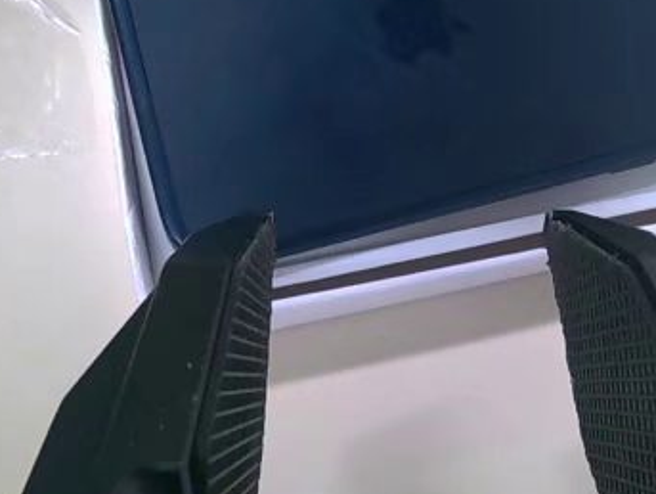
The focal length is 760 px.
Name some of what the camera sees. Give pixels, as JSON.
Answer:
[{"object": "white box", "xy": [507, 255]}]

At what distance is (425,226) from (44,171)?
0.279ft

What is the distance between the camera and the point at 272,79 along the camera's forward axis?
0.137 meters

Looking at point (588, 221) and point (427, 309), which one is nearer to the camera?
point (588, 221)

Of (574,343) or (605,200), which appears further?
(605,200)

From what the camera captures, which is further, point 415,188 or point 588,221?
point 415,188

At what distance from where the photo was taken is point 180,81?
0.447 ft

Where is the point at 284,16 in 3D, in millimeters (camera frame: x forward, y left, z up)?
(138, 8, 43)

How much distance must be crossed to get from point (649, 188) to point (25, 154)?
0.136 metres

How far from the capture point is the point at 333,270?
14.4cm

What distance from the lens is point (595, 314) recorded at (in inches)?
3.36

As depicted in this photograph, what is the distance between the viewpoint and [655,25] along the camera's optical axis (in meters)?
0.149

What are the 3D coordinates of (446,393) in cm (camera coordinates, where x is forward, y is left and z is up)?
(14.3, -2.2, -2.7)

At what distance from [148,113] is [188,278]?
0.219ft

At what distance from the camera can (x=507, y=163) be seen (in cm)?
14.1

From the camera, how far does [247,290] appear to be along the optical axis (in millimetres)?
81

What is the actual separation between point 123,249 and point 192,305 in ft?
0.299

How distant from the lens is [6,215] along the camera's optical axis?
162 millimetres
